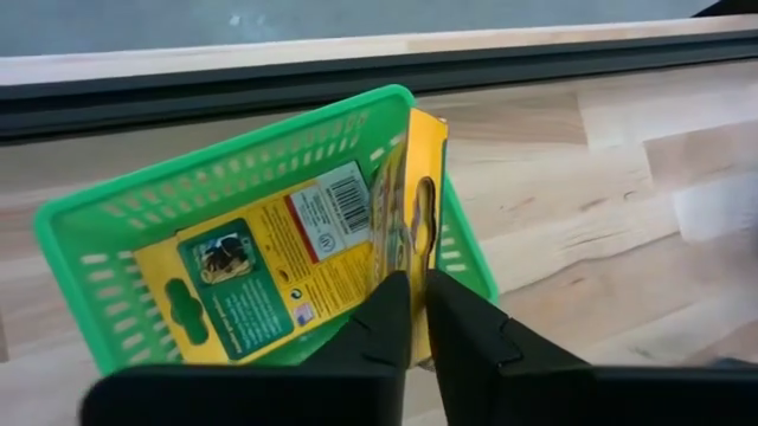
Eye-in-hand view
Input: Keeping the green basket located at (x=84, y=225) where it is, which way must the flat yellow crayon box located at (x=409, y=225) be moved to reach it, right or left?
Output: left
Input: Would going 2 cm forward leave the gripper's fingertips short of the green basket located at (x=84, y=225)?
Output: yes
